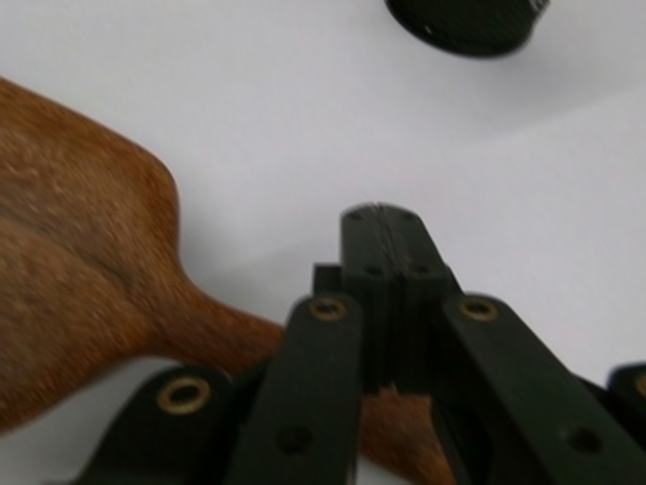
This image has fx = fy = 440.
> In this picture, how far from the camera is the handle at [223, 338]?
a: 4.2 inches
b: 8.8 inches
a: 4.2 inches
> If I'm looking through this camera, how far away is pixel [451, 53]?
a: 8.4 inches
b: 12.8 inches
a: 8.4 inches
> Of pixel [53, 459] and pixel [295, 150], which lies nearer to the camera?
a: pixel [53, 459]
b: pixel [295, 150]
a: pixel [53, 459]
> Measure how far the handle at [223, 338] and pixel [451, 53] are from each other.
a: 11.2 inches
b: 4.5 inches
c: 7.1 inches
c: 7.1 inches
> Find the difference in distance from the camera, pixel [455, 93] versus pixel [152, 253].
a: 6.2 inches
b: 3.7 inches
b: 3.7 inches
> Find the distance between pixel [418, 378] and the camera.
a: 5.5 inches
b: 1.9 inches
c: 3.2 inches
c: 3.2 inches
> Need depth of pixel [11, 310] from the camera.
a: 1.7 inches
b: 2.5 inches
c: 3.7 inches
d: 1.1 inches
c: 3.7 inches
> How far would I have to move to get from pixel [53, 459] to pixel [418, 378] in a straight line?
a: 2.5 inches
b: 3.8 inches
b: 3.8 inches
